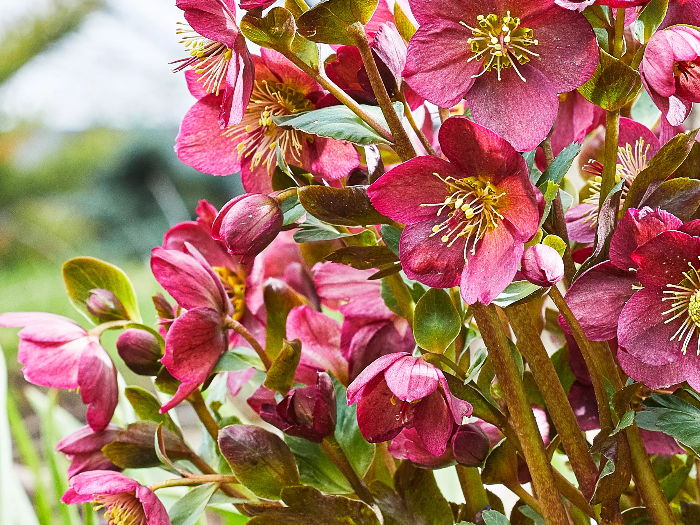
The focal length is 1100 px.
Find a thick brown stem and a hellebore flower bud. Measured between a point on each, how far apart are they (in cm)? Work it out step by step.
Thick brown stem: at (530, 439), depth ≈ 41.6 cm
Hellebore flower bud: at (305, 411), depth ≈ 43.1 cm
Offset across the image ≈ 8.7 cm
Depth offset = 43.1 - 41.6 = 1.5 cm
Straight-line distance = sqrt(offset across the image^2 + depth offset^2) = sqrt(8.7^2 + 1.5^2) = 8.8 cm
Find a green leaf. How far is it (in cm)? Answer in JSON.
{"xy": [322, 520], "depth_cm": 43.9}
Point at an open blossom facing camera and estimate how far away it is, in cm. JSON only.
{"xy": [499, 35], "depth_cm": 37.5}
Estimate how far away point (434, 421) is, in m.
0.40
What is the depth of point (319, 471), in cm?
47.7
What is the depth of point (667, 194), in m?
0.39
